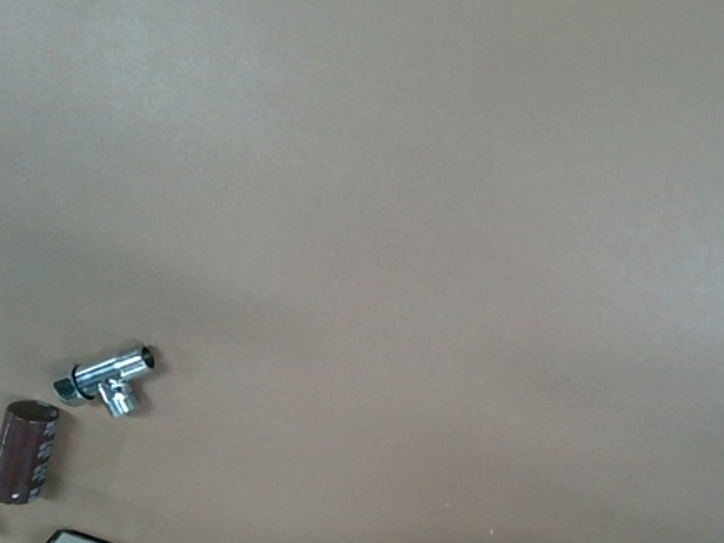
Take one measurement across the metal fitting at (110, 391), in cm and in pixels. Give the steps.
Physical size ≈ 3.6 cm
Opposite edges: (100, 360), (118, 415)
Apparent size = √((118 − 100)² + (415 − 360)²) = 58 px
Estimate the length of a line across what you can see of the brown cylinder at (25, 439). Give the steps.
Physical size ≈ 6.6 cm
Opposite edges: (11, 503), (35, 400)
Apparent size = √((35 − 11)² + (503 − 400)²) = 106 px
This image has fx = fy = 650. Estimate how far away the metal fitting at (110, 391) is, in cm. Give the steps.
Depth = focal length × physical size / apparent size = 650 × 3.6 / 58 = 40.3 cm
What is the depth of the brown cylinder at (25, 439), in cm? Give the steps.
Depth = focal length × physical size / apparent size = 650 × 6.6 / 106 = 40.5 cm
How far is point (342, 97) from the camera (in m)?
0.378
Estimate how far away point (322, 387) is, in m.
0.415
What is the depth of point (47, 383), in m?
0.415
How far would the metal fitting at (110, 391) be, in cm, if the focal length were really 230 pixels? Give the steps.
Depth = focal length × physical size / apparent size = 230 × 3.6 / 58 = 14.3 cm
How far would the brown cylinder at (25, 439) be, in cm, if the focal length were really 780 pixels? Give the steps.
Depth = focal length × physical size / apparent size = 780 × 6.6 / 106 = 48.6 cm
